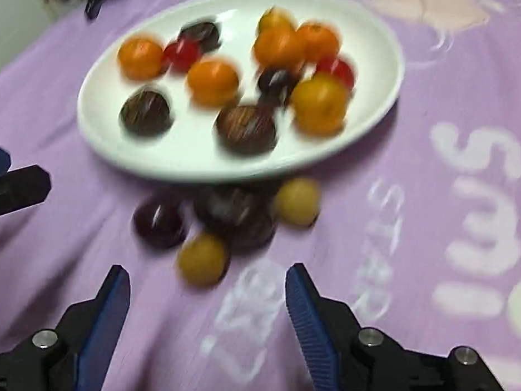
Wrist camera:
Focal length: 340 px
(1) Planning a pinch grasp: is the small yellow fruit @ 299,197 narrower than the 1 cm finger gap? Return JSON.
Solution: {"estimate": false}
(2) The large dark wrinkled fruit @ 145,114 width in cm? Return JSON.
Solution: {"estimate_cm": 3.5}
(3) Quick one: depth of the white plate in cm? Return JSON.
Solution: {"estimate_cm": 22.5}
